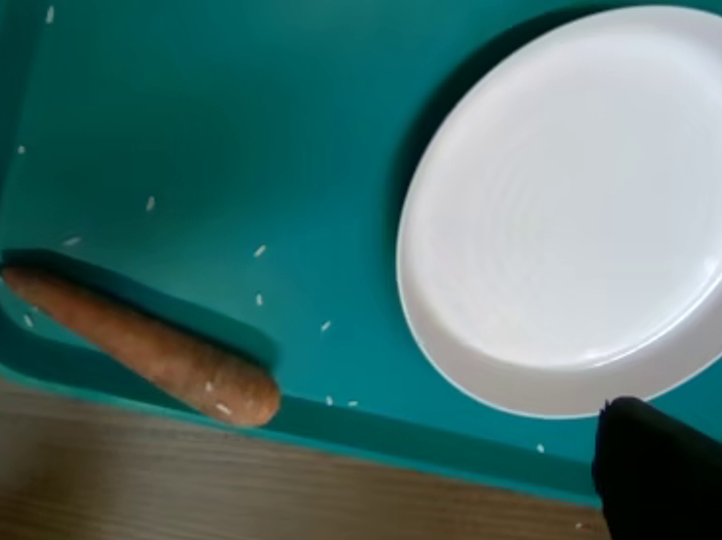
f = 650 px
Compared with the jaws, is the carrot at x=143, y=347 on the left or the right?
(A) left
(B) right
A
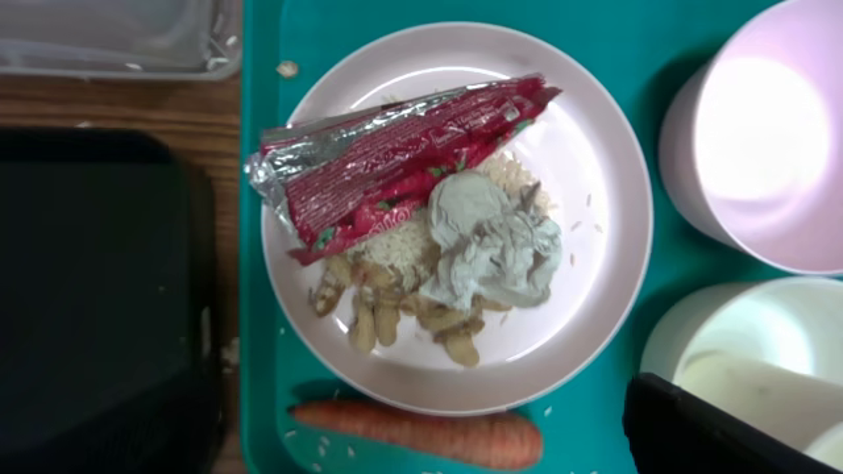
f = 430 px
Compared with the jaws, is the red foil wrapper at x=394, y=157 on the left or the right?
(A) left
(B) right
A
